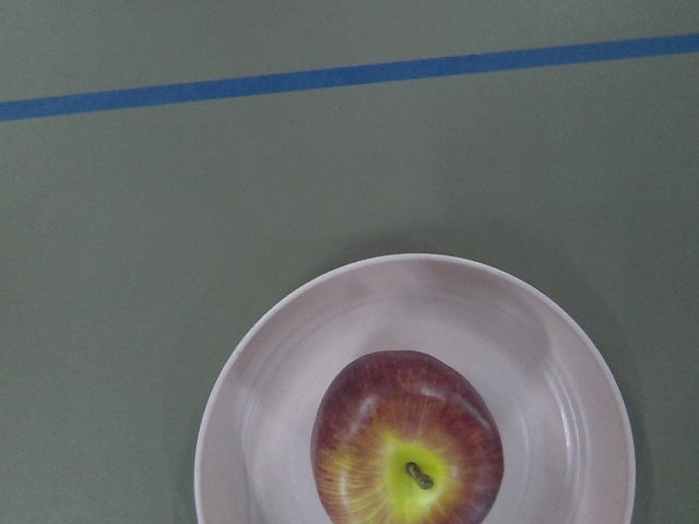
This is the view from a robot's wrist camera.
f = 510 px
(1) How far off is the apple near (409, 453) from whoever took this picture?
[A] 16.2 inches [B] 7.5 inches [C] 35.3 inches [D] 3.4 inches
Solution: B
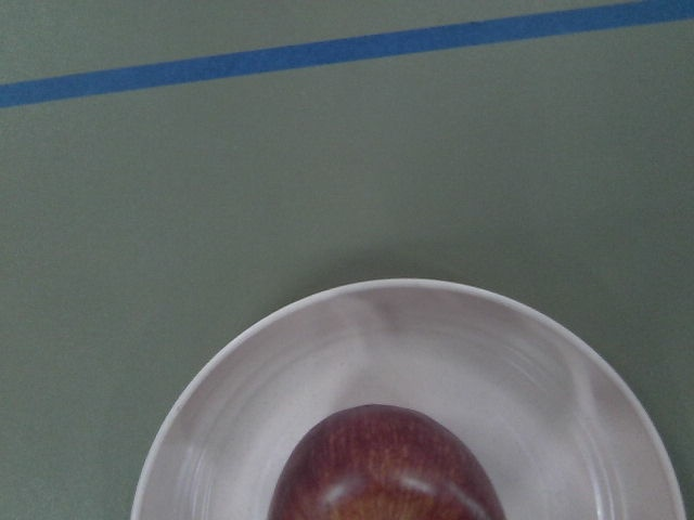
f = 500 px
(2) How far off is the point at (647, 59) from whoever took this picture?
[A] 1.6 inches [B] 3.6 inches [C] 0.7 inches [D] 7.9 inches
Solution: D
